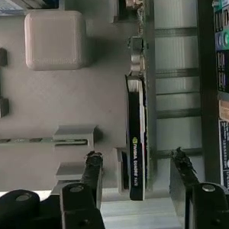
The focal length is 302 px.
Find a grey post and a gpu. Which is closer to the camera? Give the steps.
Grey post: pixel (54, 39), depth ≈ 14.5 cm
Gpu: pixel (136, 117), depth ≈ 21.3 cm
Compare the depths: 14.5 < 21.3
Closer to the camera: grey post
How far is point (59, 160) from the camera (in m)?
0.287
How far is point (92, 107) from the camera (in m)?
0.288
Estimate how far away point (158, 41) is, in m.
0.293
